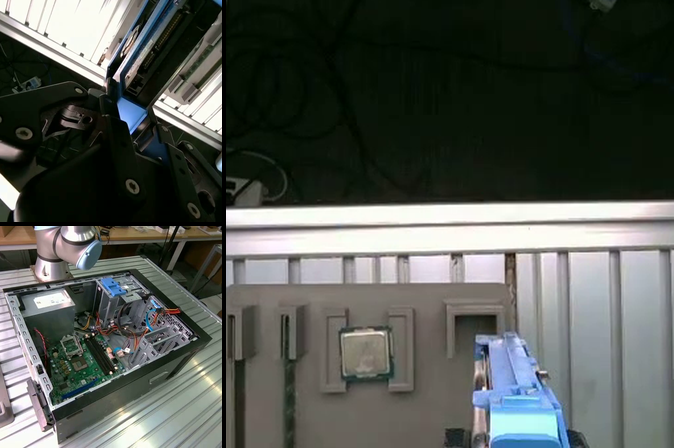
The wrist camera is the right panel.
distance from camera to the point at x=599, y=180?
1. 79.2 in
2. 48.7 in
2.
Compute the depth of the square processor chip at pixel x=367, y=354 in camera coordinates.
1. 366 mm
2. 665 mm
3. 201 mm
1.
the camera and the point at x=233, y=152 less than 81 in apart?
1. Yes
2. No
1.
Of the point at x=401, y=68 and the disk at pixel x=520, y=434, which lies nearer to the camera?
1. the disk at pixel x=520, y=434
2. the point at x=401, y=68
1.
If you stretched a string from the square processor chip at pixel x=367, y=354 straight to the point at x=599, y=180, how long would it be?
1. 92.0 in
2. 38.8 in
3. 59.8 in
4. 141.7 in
2.
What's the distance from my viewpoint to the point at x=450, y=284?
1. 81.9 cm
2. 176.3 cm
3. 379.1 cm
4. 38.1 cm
4.
